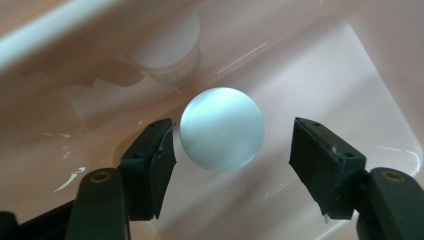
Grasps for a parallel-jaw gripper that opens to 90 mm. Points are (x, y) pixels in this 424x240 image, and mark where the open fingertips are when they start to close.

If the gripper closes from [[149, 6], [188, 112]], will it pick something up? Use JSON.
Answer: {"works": false, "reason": "blocked"}

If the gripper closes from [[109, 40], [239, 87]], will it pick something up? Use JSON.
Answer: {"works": false, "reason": "blocked"}

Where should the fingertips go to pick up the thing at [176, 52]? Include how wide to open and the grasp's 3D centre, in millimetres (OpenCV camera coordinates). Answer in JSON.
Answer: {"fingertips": [[132, 88], [208, 24]], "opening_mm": 57, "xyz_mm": [-24, -37, 125]}

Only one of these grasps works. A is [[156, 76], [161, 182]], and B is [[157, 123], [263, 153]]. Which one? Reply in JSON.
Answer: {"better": "B", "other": "slips"}

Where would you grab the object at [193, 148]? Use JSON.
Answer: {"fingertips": [[186, 169], [245, 83]]}

